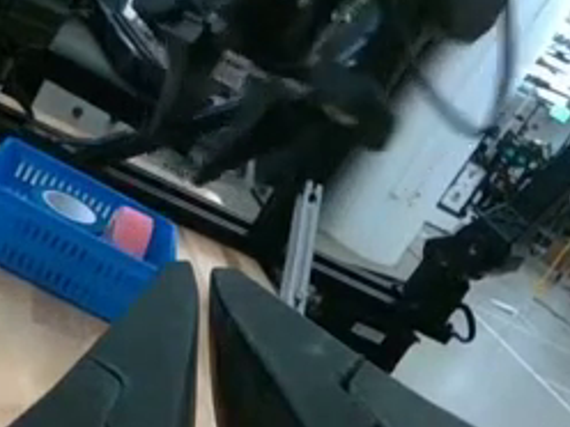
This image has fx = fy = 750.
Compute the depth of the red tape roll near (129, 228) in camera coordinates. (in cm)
62.7 cm.
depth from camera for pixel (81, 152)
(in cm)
79.9 cm.
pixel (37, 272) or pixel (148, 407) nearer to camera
Pixel (148, 407).
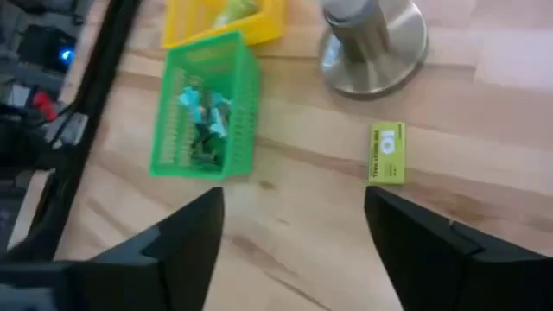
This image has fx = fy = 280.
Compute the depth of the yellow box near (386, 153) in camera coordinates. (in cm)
23.3 cm.
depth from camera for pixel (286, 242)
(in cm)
28.0 cm.
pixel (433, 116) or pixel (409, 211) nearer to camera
Pixel (409, 211).
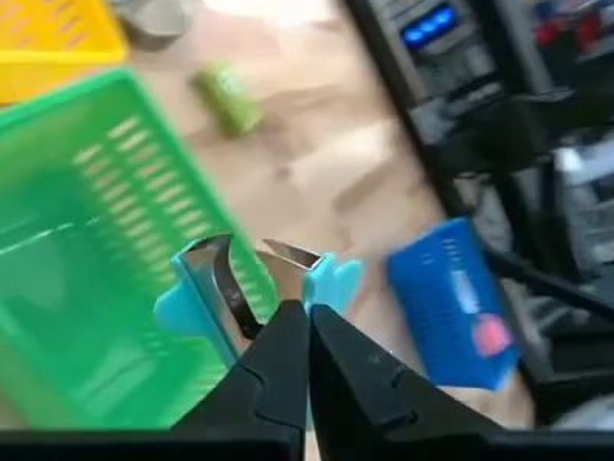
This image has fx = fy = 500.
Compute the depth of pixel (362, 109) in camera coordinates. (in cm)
63.0 cm.
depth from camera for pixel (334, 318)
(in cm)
9.8 cm.
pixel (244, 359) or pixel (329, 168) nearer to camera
Pixel (244, 359).
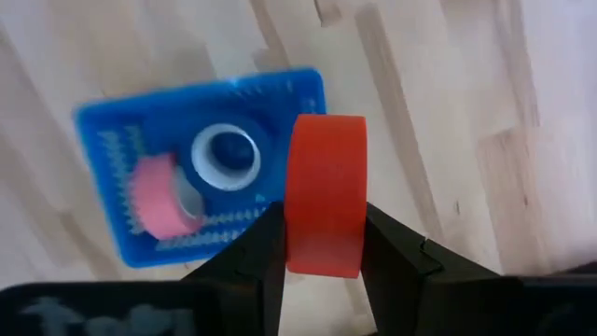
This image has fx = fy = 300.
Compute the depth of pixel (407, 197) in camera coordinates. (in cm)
26.5 cm.
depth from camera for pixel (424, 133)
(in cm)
25.1 cm.
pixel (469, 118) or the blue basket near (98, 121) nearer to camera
The blue basket near (98, 121).
